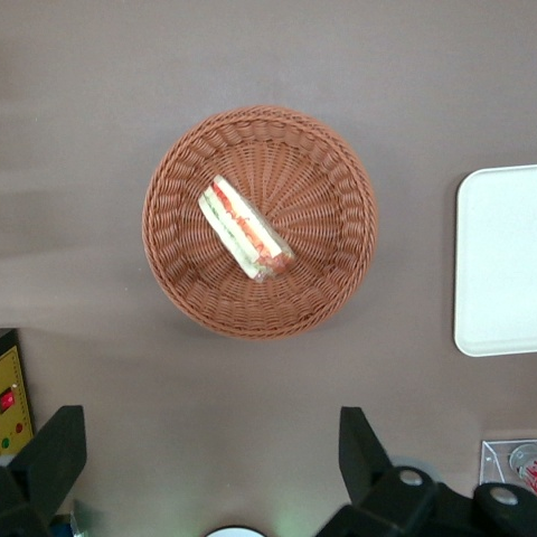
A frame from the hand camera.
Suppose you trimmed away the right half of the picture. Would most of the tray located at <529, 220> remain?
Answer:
no
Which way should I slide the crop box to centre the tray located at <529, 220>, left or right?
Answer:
right
